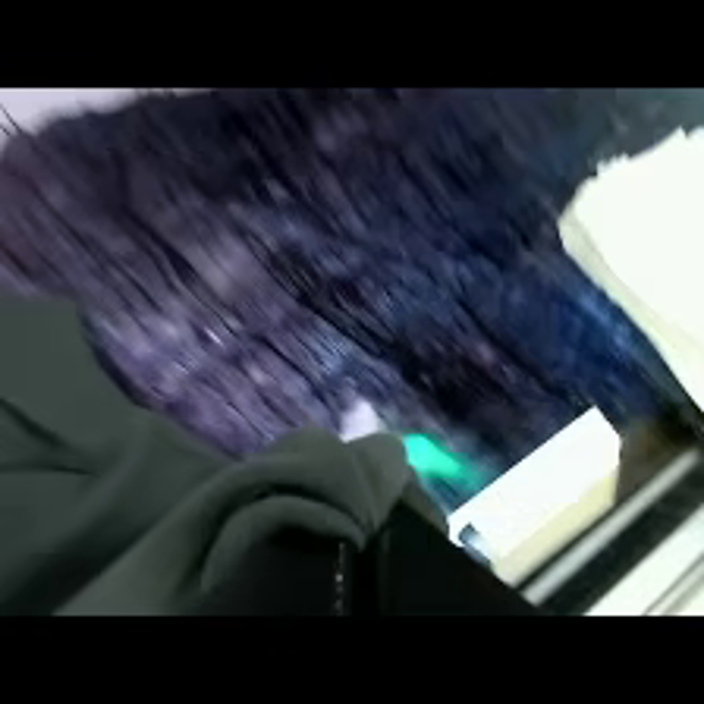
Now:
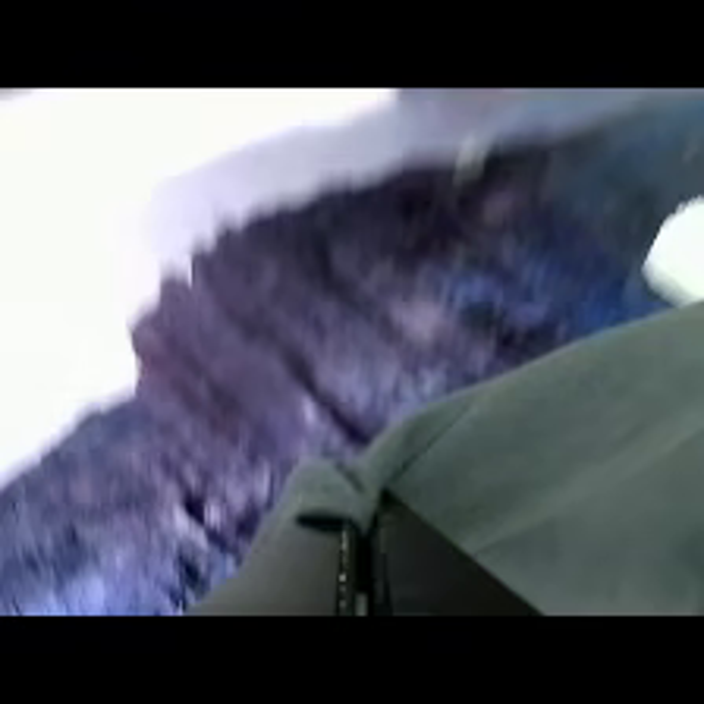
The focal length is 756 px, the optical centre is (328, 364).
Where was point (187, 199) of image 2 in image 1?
out of view
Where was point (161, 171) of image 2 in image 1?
out of view
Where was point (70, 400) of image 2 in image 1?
out of view
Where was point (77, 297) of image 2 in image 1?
out of view
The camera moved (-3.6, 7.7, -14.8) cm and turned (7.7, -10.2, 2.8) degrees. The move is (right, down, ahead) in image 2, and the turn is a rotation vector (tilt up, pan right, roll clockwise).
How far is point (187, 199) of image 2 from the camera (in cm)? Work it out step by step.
Same point in image 1: out of view, so can't triangulate
Estimated depth ≈ 76.7 cm
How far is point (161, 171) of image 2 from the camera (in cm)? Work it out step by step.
Same point in image 1: out of view, so can't triangulate
Estimated depth ≈ 78.4 cm
